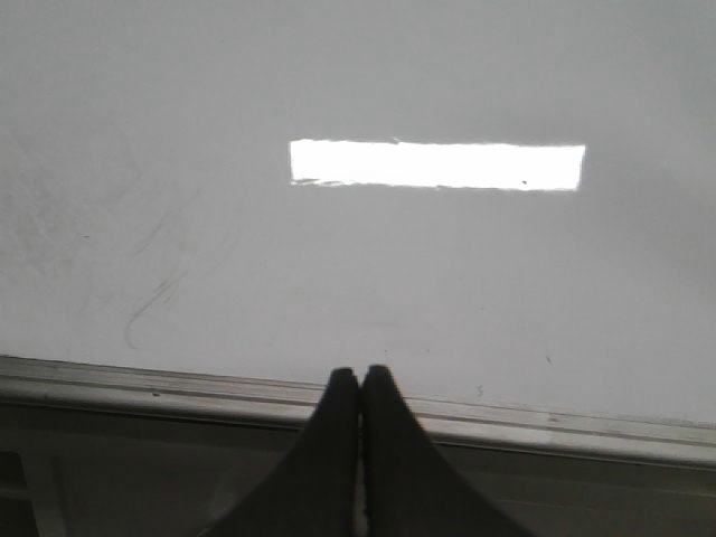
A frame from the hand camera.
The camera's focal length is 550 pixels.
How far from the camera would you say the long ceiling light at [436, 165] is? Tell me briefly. Roughly 0.310 meters from the viewpoint.
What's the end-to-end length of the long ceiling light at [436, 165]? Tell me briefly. About 0.163 meters.
